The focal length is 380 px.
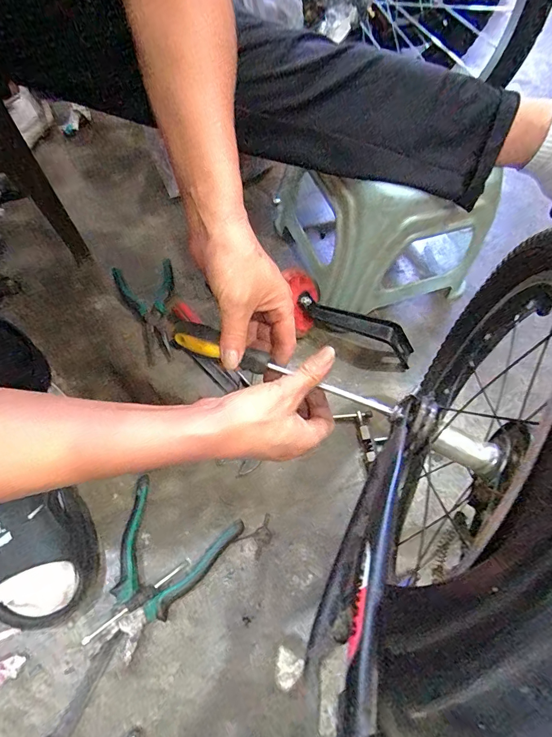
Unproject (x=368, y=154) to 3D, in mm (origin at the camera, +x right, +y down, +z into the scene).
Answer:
(113, -262, 461)

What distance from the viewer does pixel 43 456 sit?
0.793ft

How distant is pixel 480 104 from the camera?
16.91 inches

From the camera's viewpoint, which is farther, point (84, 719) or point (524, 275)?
point (84, 719)

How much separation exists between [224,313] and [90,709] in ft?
1.368

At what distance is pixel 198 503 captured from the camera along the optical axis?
0.479 m

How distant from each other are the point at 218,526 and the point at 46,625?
0.199 m

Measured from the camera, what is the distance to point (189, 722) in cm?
38.0

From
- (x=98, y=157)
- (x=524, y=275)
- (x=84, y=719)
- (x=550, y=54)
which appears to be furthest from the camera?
(x=550, y=54)

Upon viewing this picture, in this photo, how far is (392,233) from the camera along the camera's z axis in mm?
483

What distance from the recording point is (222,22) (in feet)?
1.016

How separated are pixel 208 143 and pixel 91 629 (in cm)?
50.5

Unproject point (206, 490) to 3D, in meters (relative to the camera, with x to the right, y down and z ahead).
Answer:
(-0.090, 0.158, 0.486)

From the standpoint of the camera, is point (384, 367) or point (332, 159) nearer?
point (332, 159)

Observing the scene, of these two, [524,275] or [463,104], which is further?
[463,104]

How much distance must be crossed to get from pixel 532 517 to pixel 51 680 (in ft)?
1.576

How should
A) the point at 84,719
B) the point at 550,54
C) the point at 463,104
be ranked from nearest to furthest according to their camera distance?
the point at 84,719 < the point at 463,104 < the point at 550,54

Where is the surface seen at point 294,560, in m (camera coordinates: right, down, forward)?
(0.023, 0.232, 0.455)

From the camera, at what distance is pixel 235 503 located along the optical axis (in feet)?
1.564

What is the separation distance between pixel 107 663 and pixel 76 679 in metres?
0.032

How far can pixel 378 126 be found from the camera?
0.445m

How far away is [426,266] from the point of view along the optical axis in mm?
701

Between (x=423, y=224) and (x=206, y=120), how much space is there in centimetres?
29.5
